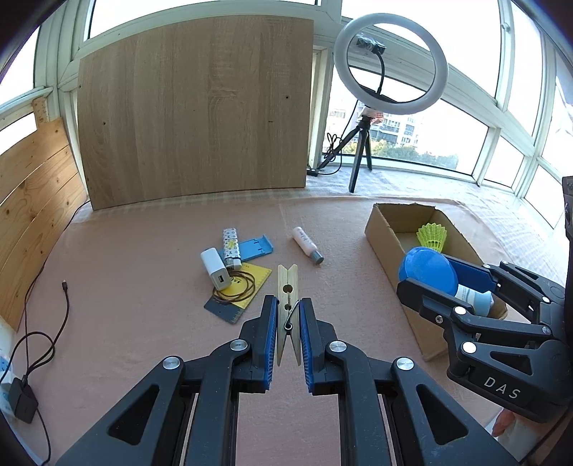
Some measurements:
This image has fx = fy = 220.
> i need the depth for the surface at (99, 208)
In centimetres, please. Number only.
40.2
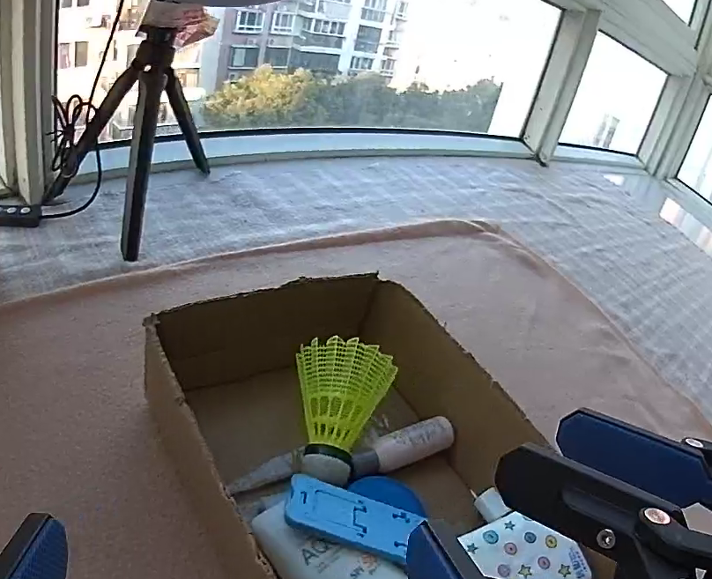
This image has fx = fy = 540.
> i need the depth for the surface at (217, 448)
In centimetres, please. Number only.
28.6
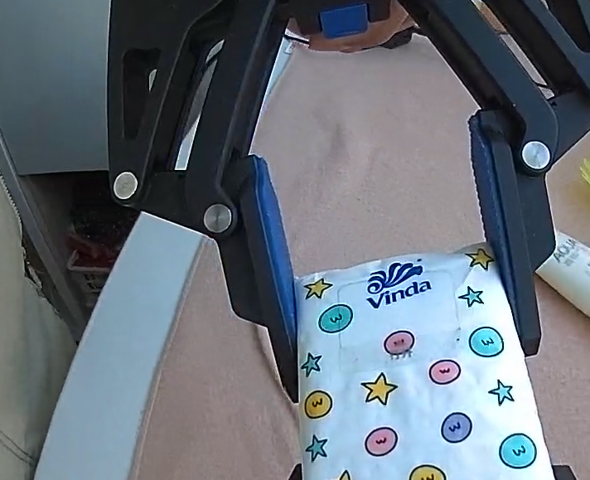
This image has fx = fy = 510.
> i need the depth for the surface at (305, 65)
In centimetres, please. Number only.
55.2
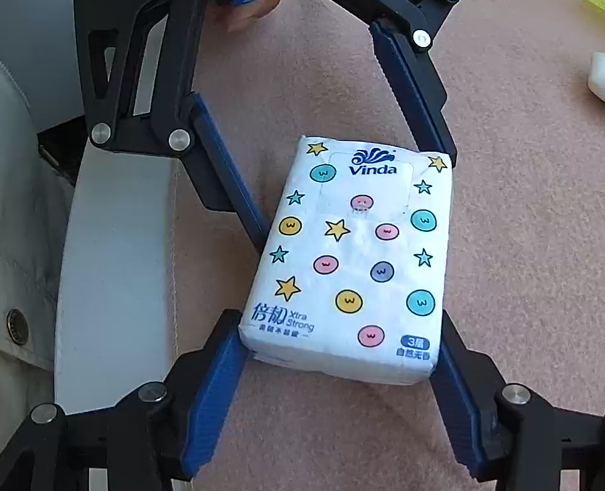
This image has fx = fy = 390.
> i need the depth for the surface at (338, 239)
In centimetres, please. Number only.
11.9
